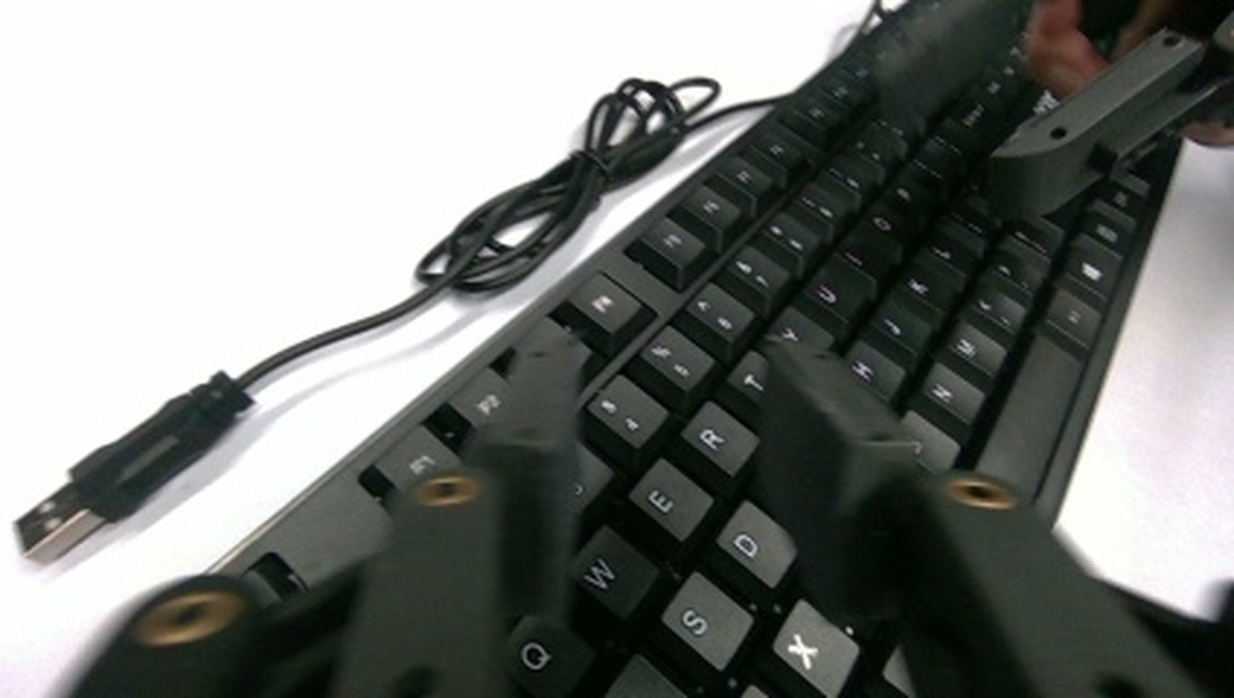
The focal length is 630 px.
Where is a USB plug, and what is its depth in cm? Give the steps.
Pixel: (138, 460)
Opposite edges: (111, 442), (150, 493)
Apparent size = sqrt((150 - 111)**2 + (493 - 442)**2) = 64 px
True size ~ 1.3 cm
Depth = focal length * true size / apparent size = 630 * 1.3 / 64 = 12.8 cm
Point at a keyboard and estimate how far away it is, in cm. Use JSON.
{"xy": [828, 242], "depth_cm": 18.3}
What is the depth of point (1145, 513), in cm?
17.0
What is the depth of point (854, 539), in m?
0.074
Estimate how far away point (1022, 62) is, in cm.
26.2
